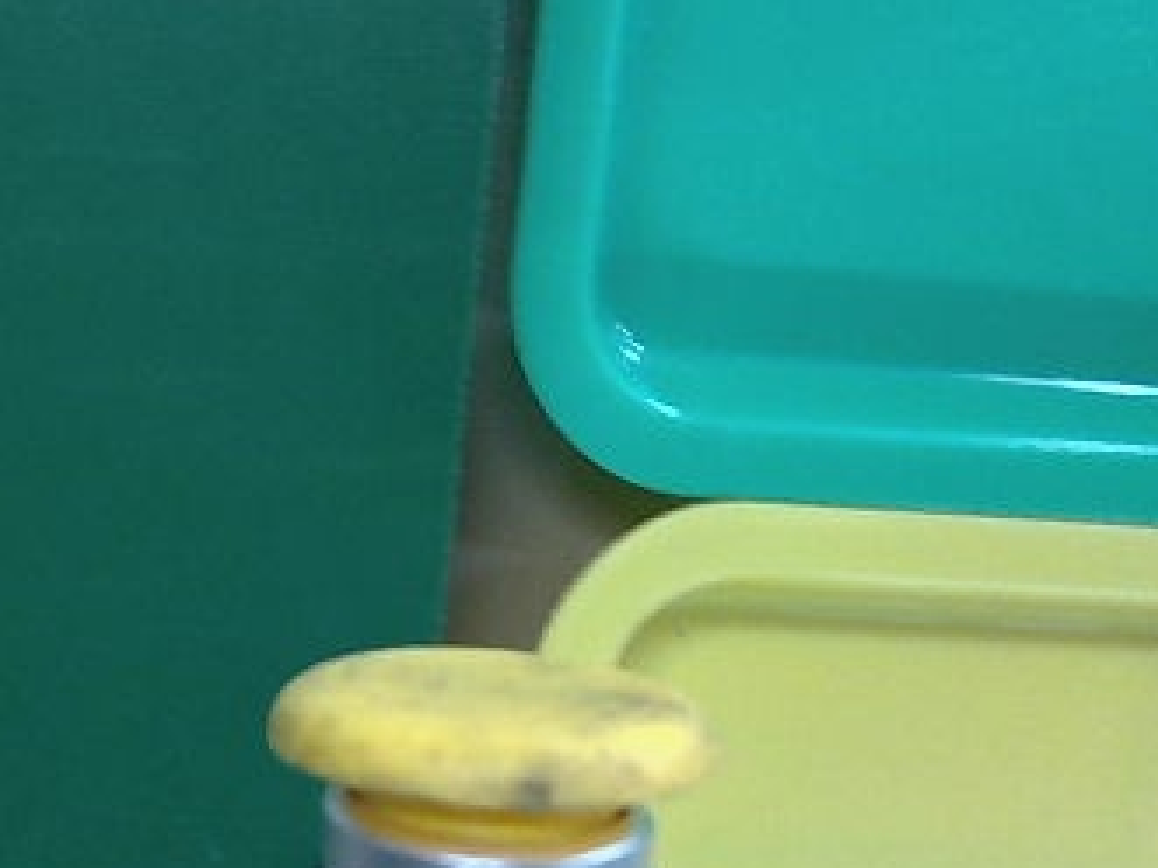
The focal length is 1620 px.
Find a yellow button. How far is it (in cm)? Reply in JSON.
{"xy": [488, 729], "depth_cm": 14.4}
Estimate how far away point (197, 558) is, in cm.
23.2
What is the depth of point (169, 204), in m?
0.220
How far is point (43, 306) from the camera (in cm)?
22.1
